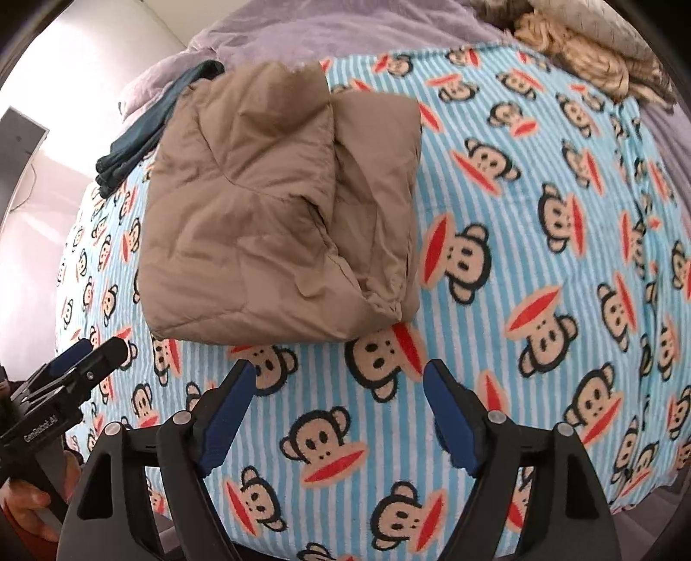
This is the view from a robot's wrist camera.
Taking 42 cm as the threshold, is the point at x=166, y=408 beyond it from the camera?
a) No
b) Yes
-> a
